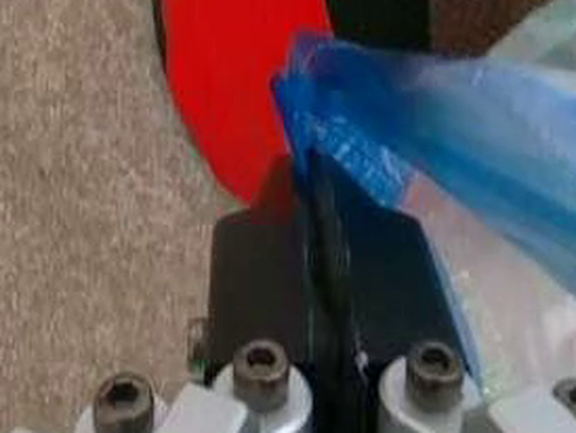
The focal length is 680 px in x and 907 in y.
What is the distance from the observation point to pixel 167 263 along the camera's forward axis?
35.3cm

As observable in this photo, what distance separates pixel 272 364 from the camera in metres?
0.092

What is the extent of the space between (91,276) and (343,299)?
25.0 centimetres

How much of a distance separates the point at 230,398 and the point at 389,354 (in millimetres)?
25

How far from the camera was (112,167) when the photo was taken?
33.7 cm

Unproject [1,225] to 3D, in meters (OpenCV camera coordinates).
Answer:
(-0.132, 0.003, 0.307)

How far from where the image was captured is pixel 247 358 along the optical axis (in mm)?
91

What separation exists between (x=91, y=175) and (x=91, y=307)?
0.160 ft

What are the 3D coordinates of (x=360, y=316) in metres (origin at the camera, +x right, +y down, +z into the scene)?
(0.010, 0.011, 0.100)

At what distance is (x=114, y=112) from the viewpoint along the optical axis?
33.8cm

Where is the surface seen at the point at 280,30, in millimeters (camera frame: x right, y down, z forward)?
(-3, -51, 247)

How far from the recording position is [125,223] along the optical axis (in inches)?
13.41

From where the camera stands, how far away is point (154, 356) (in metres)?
0.348

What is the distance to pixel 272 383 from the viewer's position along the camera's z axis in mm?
88

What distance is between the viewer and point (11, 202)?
0.310 m
